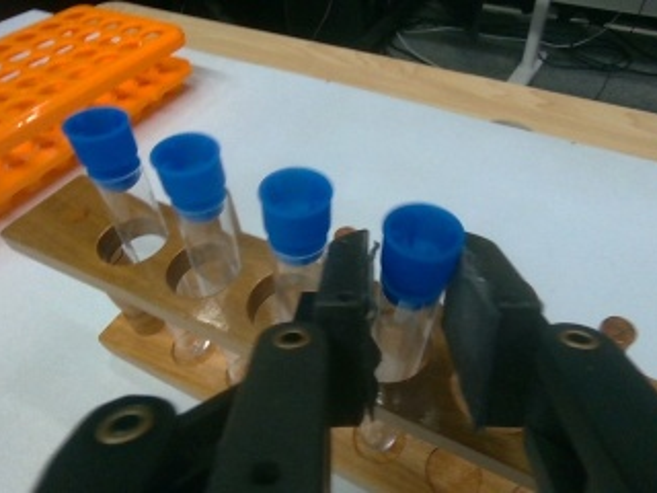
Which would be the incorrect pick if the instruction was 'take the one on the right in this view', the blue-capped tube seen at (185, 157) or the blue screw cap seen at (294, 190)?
The blue-capped tube

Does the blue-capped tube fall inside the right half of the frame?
No

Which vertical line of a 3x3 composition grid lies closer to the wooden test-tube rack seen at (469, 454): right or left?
Right

